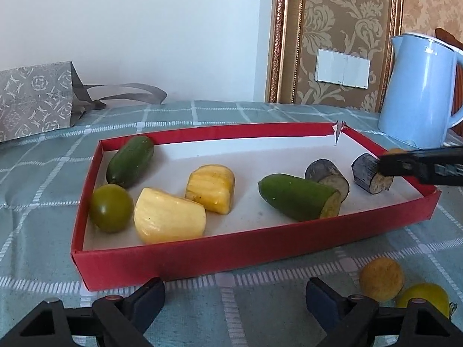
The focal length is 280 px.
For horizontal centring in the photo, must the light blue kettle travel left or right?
left

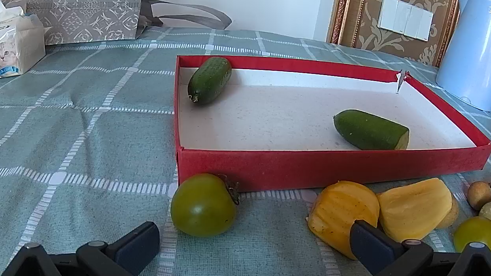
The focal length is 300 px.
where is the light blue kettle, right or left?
right

